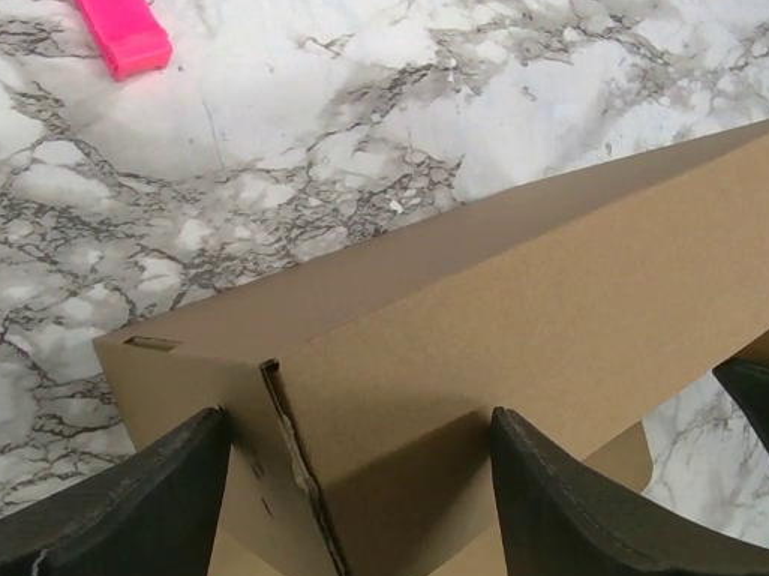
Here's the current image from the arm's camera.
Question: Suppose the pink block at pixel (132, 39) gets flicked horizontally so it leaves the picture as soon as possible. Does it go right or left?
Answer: Left

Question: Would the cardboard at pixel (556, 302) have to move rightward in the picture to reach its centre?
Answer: No

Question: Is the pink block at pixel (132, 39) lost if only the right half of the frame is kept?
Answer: Yes

